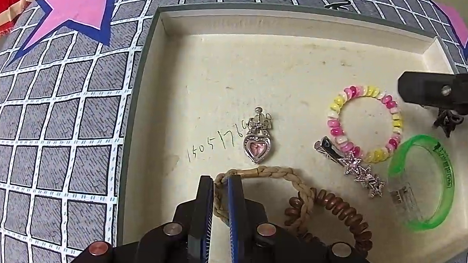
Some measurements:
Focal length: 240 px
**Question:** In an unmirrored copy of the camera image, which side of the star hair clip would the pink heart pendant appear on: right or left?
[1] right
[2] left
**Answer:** 2

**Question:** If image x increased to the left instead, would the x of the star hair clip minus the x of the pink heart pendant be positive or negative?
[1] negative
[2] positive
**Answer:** 1

